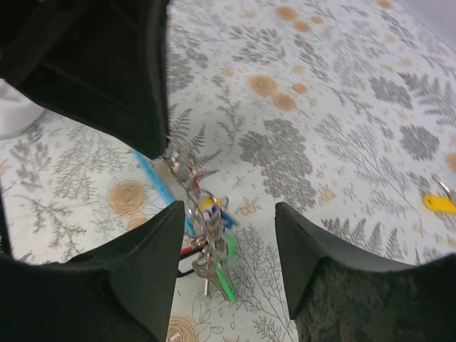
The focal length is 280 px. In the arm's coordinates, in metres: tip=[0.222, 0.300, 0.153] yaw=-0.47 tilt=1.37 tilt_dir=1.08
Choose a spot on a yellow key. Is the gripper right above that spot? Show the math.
Yellow key: pixel (436, 203)
Spot straight below the gripper: (221, 238)
Gap right in the picture ≈ 0.264 m
Gap up in the picture ≈ 0.075 m
Picture right, in the arm's axes = (cos(yaw), sin(yaw)) = (cos(-0.47), sin(-0.47)) = (0.892, -0.453)
Picture up, in the arm's axes = (-sin(yaw), cos(yaw)) = (0.453, 0.892)
Move = gap right × picture right + gap up × picture up = 0.264 × (0.892, -0.453) + 0.075 × (0.453, 0.892) = (0.269, -0.053) m
Goal = tip + move = (0.222, 0.300) + (0.269, -0.053) = (0.491, 0.247) m
Distance to move = √(0.269² + (-0.053)²) = 0.274 m
Lined up (within 0.02 m)? 0.274 ≥ 0.02, so no
